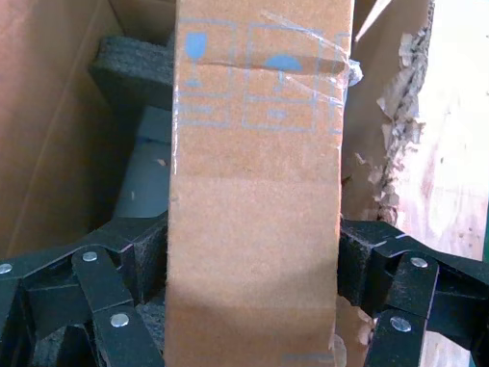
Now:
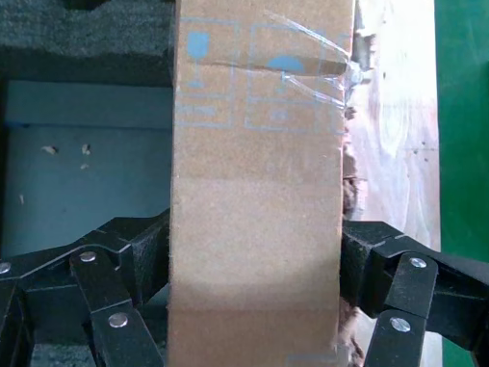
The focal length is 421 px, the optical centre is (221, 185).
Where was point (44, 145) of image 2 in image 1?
[158, 158]
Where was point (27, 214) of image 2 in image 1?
[134, 208]
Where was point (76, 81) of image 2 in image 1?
hidden
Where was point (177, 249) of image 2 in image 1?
moved
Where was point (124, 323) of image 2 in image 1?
on the gripper
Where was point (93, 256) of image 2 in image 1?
on the gripper
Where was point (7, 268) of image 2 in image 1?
on the gripper
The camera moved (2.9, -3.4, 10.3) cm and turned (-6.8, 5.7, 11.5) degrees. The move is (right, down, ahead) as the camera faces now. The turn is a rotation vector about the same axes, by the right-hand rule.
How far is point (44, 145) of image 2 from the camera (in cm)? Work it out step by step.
Match in image 1: (158, 158)
Lens distortion: small
With the camera's turn undone = (158, 158) rotated by (6.8, -5.7, -11.5) degrees = (104, 124)
Shift in x = 104 - 44 = 60 px
Pixels from centre = 104 - 221 = -117 px
Depth = (focal length · move right - pixels from centre · move ahead) / shift = (421 · 2.9 - (-117) · 10.3) / 60 = (1220.9 - (-1205.1)) / 60 = 2426 / 60 = 40.4 cm
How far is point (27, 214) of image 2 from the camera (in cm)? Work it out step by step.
Match in image 1: (134, 208)
Lens distortion: small
With the camera's turn undone = (134, 208) rotated by (6.8, -5.7, -11.5) degrees = (91, 180)
Shift in x = 91 - 27 = 64 px
Pixels from centre = 91 - 221 = -130 px
Depth = (focal length · move right - pixels from centre · move ahead) / shift = (421 · 2.9 - (-130) · 10.3) / 64 = (1220.9 - (-1339)) / 64 = 2559.9 / 64 = 40.0 cm
